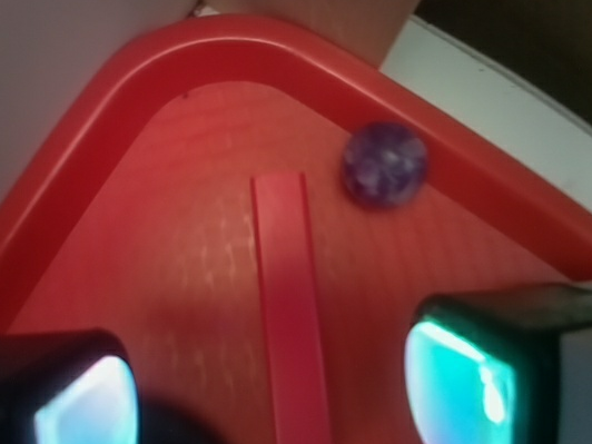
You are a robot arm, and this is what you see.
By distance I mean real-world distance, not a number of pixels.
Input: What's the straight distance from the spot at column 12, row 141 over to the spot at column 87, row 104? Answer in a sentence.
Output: The distance of the spot at column 12, row 141 from the spot at column 87, row 104 is about 25 mm.
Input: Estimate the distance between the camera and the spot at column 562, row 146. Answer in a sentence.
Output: The picture puts the spot at column 562, row 146 at a depth of 145 mm.
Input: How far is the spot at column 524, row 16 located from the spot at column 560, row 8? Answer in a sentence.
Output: The estimated distance from the spot at column 560, row 8 to the spot at column 524, row 16 is 14 mm.
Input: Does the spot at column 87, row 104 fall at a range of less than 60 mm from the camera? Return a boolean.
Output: false
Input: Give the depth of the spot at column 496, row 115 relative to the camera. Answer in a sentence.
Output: The range from the camera to the spot at column 496, row 115 is 144 mm.
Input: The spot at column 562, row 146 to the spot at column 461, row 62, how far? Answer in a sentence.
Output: Measured point to point, the spot at column 562, row 146 and the spot at column 461, row 62 are 53 mm apart.
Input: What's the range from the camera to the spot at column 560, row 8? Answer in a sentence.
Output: Measured from the camera, the spot at column 560, row 8 is 130 mm away.
